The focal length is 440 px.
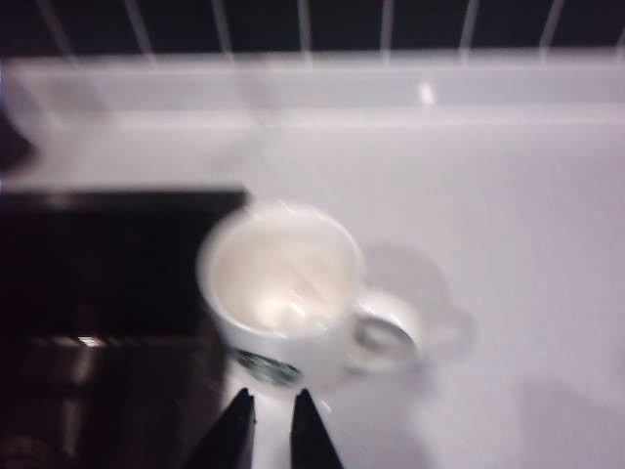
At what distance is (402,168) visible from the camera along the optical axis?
425 millimetres

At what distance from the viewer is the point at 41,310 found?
1.573 ft

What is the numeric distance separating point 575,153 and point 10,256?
0.550 metres

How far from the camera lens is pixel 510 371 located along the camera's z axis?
29.3 centimetres

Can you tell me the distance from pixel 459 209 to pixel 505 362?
5.54 inches

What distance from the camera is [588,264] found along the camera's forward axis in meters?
0.348

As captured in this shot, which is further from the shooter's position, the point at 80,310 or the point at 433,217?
the point at 80,310

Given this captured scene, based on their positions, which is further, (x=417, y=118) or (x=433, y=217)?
(x=417, y=118)

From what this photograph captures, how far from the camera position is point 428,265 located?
1.147 ft

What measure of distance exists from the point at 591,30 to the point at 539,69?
6.5cm

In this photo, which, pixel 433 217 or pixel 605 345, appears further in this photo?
pixel 433 217

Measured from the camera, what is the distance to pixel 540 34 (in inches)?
17.30

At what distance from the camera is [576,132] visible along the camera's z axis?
45.5 centimetres

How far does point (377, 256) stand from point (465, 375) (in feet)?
0.361

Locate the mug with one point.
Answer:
(283, 293)

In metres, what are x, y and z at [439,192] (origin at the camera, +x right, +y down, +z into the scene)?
(0.110, -0.036, 0.402)

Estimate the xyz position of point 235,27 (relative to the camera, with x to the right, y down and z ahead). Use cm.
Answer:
(-7.7, -19.3, 41.9)

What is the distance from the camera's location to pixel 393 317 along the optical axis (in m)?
0.238
